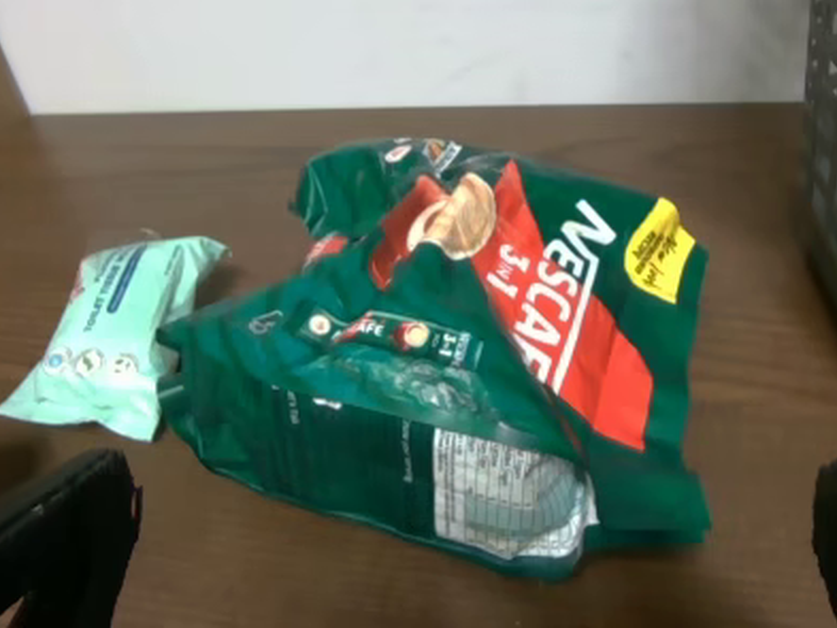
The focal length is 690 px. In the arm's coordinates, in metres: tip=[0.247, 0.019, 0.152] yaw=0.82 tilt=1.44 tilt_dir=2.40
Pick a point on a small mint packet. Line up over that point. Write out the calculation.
Small mint packet: at (90, 384)
Where the gripper would land: below the image
Offset right in the image ≈ -0.192 m
Offset up in the image ≈ 0.175 m
Image right, in the arm's axes = (cos(yaw), sin(yaw)) = (cos(0.82), sin(0.82)) = (0.682, 0.731)
Image up, in the arm's axes = (-sin(yaw), cos(yaw)) = (-0.731, 0.682)
Move = offset right · image right + offset up · image up = -0.192 · (0.682, 0.731) + 0.175 · (-0.731, 0.682) = (-0.259, -0.021) m
Target = tip + move = (0.247, 0.019) + (-0.259, -0.021) = (-0.012, -0.002) m
Distance to move = √((-0.259)² + (-0.021)²) = 0.260 m
Already lined up (within 0.02 m)? 0.260 ≥ 0.02, so no
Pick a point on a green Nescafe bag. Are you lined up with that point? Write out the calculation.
Green Nescafe bag: at (435, 392)
Where the gripper would land: below the image
Offset right in the image ≈ -0.019 m
Offset up in the image ≈ 0.107 m
Image right, in the arm's axes = (cos(yaw), sin(yaw)) = (cos(0.82), sin(0.82)) = (0.682, 0.731)
Image up, in the arm's axes = (-sin(yaw), cos(yaw)) = (-0.731, 0.682)
Move = offset right · image right + offset up · image up = -0.019 · (0.682, 0.731) + 0.107 · (-0.731, 0.682) = (-0.091, 0.059) m
Target = tip + move = (0.247, 0.019) + (-0.091, 0.059) = (0.156, 0.078) m
Distance to move = √((-0.091)² + 0.059²) = 0.108 m
Lined up (within 0.02 m)? 0.108 ≥ 0.02, so no
